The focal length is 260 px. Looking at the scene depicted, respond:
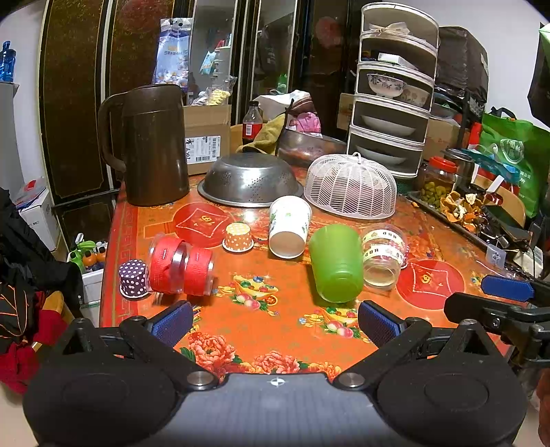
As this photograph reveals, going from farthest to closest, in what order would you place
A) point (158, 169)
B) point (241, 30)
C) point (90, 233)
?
point (90, 233)
point (241, 30)
point (158, 169)

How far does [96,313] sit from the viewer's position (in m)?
0.95

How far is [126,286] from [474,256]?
0.64m

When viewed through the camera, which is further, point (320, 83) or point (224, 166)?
point (320, 83)

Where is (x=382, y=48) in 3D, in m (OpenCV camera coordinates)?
(0.290, -0.522, 0.493)

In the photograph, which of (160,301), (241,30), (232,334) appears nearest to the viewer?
(232,334)

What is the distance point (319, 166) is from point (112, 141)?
0.91m

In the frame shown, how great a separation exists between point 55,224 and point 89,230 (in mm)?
191

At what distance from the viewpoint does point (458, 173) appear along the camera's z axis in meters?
0.57

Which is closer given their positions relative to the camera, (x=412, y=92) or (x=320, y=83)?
(x=412, y=92)

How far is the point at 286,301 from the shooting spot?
311mm

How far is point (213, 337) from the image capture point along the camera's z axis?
0.26 meters

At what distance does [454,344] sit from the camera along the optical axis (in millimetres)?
69

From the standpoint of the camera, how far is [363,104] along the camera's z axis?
609mm

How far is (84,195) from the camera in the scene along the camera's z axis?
92.0cm

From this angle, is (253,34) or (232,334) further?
(253,34)

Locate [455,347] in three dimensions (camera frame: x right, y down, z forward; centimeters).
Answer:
(6.3, 3.6, 6.7)

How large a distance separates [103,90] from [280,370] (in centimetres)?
115.0

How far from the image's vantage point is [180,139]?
1.632ft

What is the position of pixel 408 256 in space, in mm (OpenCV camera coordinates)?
(241, 24, 416)

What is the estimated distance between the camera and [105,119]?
37.5cm

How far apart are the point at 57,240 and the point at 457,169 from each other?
61.47 inches

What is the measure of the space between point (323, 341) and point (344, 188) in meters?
0.33
